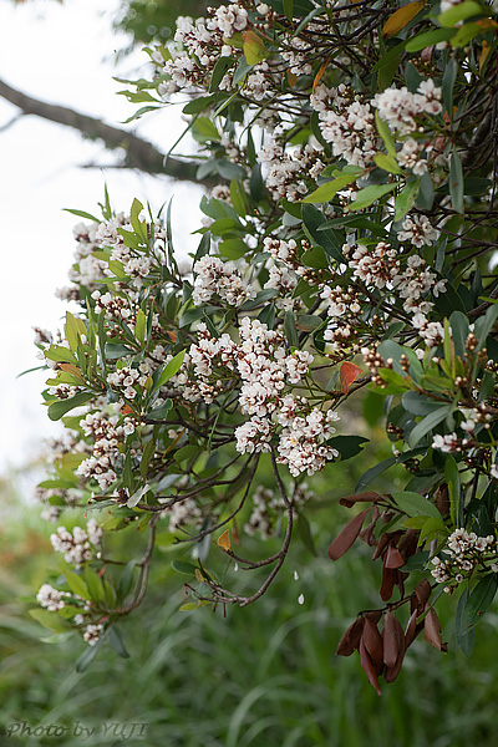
(1) How much distance separates the camera from the white flower cluster at pixel (346, 123) (inches)?
Solution: 28.7 inches.
(2) In this picture, how far from the camera is the narrow lance-shaped leaf at pixel (346, 537) (inches)?
Solution: 31.9 inches.
(3) Please tell me the depth of the green leaf at pixel (453, 489) as seen from the camera. In inches, please.
Solution: 30.9 inches.
